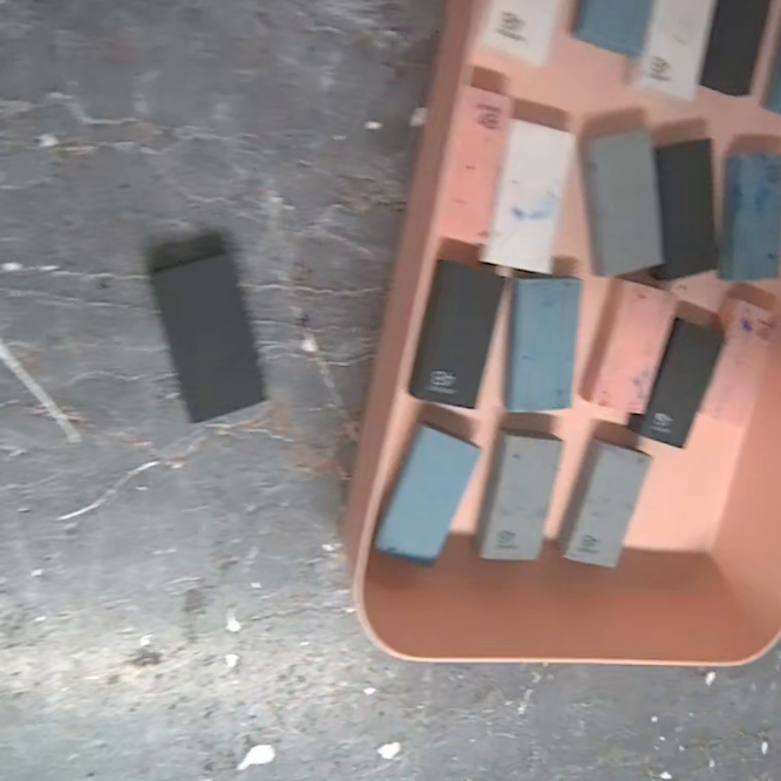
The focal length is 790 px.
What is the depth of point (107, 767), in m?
0.262
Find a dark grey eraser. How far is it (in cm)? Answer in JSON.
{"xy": [513, 527], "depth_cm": 28.8}
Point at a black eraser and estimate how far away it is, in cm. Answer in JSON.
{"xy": [464, 287], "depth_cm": 25.8}
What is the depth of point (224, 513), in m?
0.258
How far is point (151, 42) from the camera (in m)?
0.220
